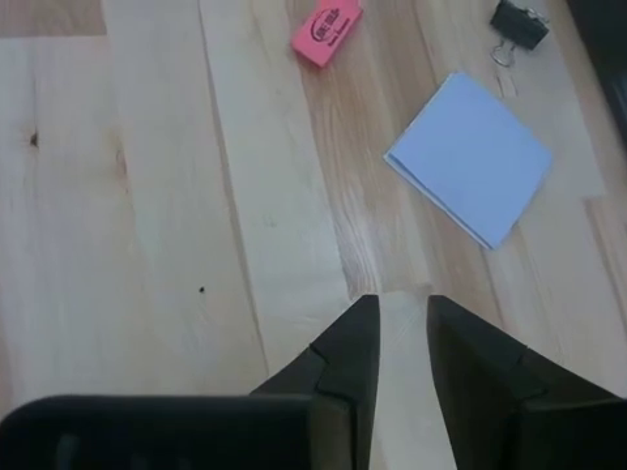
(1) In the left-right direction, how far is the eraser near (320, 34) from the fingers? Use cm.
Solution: left by 3.3 cm
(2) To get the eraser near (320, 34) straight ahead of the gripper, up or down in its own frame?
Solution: up
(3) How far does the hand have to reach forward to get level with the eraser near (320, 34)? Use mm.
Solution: 148 mm
